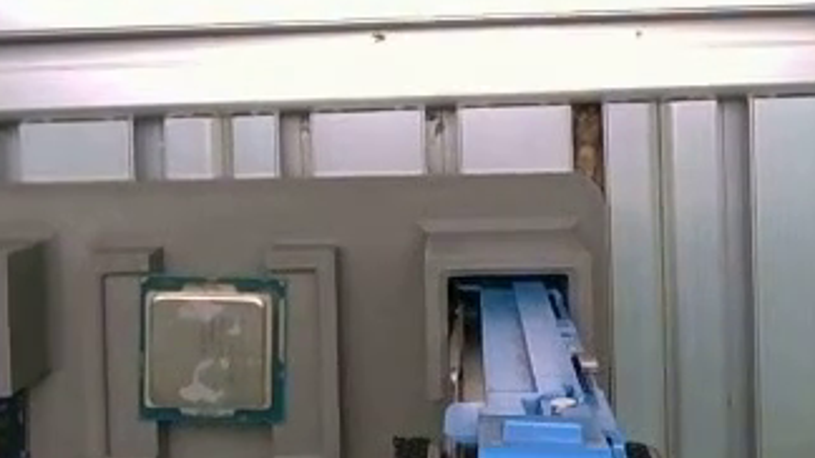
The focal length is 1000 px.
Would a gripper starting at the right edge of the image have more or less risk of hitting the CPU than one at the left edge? Less
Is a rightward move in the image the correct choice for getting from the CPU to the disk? Yes
